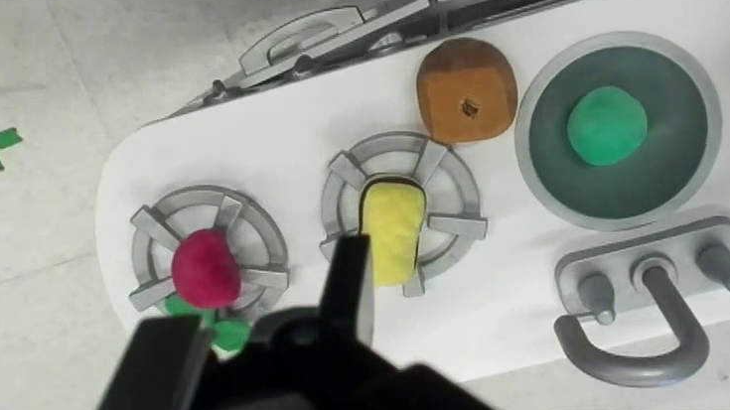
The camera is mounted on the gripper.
what depth is the green ball @ (x=608, y=127) at
[m] A rough figure will do.
=> 0.56
If you stretched a string from the grey sink @ (x=602, y=201) straight to the faucet @ (x=638, y=370), how long would it be, in m? A rough figure will do.
=> 0.16
What's the distance to the spot at pixel (x=12, y=156) from the camera position, in m? A rough figure will do.
=> 1.15
Between the green ball @ (x=608, y=127) and the spot at pixel (x=534, y=171), what's the distance, in m? A rough figure will do.
=> 0.07
I want the one farther from the camera, the spot at pixel (x=10, y=129) or the faucet @ (x=638, y=370).
=> spot at pixel (x=10, y=129)
I need to know: is the grey sink @ (x=602, y=201) over 1 meter from the camera? True or false?
=> False.
